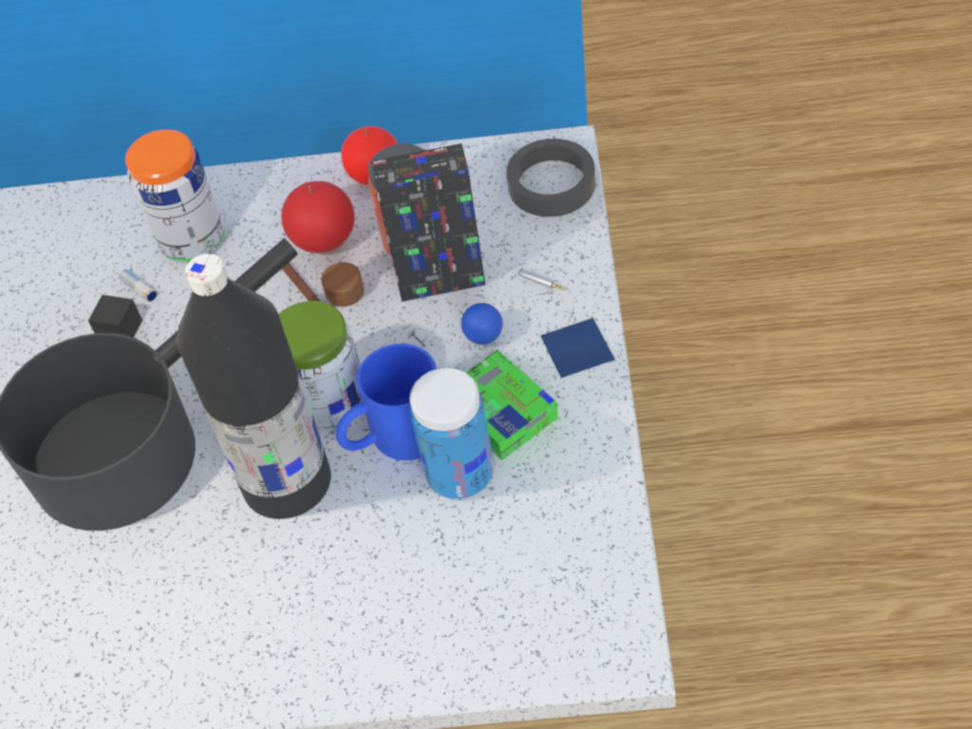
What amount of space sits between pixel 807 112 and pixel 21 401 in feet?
5.960

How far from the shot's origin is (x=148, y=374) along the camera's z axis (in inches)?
54.82

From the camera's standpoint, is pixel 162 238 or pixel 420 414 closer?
pixel 420 414

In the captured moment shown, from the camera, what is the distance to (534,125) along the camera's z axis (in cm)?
199.3

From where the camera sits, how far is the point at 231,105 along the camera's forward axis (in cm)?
193.5

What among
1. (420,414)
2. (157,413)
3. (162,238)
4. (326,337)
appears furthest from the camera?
(162,238)

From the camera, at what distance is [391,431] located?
4.306 feet

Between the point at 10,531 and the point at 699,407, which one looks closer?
the point at 10,531

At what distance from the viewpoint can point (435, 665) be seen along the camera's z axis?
3.990ft

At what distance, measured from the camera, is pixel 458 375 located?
1246mm

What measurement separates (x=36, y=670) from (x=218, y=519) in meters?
0.210

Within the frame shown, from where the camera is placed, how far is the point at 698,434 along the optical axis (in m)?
2.289

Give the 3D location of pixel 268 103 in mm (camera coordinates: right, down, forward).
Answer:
(-302, -362, 1935)

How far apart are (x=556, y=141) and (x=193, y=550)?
607 mm

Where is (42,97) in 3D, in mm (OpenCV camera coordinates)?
(-606, -365, 1906)

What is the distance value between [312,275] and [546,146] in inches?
11.80

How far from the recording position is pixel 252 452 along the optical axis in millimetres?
1233
